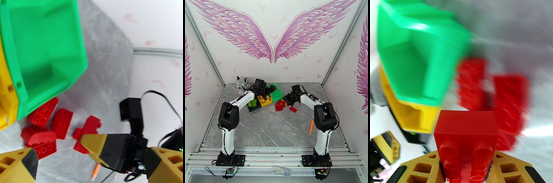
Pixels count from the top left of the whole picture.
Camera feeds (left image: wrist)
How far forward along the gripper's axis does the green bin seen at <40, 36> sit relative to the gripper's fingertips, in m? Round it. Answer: 0.17m.
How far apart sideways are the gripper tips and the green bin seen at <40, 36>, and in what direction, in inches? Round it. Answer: 4in to the left.
